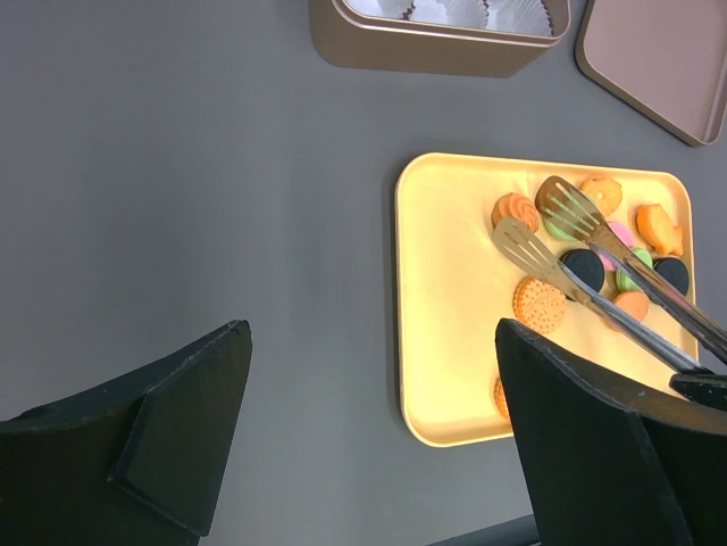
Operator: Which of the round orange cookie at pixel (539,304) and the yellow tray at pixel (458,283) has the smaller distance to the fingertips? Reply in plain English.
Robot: Closer one's the yellow tray.
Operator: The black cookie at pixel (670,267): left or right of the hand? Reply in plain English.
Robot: Right, I think.
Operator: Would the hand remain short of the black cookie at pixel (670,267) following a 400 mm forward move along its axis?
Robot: no
